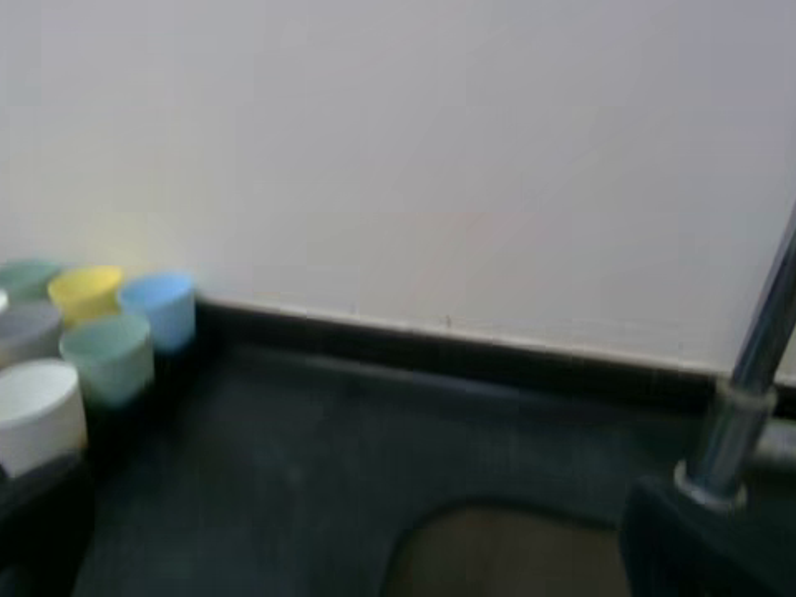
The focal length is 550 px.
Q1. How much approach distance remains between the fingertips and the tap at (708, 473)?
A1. Roughly 22.8 cm ahead of the tips.

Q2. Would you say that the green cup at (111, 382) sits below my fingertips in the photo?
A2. No.

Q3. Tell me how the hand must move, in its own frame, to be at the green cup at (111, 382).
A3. It's 21.8 cm left, 20.8 cm down and 30.2 cm forward in the gripper's frame.

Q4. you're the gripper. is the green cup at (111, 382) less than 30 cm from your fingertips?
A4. No

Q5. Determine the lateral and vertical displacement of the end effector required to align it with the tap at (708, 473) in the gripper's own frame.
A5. To center the tap at (708, 473) on the tool axis, the gripper moves 26.0 cm right and 23.1 cm down.

